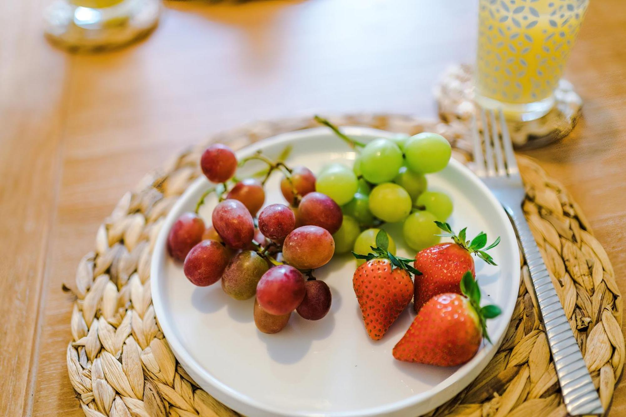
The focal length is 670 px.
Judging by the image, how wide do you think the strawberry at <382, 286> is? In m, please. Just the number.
0.034
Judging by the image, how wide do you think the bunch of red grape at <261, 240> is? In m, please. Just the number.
0.092
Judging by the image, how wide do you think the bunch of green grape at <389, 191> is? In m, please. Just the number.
0.090
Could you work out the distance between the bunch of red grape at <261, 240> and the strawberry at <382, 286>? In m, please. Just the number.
0.091
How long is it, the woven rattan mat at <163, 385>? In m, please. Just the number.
0.331
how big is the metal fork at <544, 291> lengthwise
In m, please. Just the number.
0.194
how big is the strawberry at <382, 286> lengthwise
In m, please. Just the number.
0.062
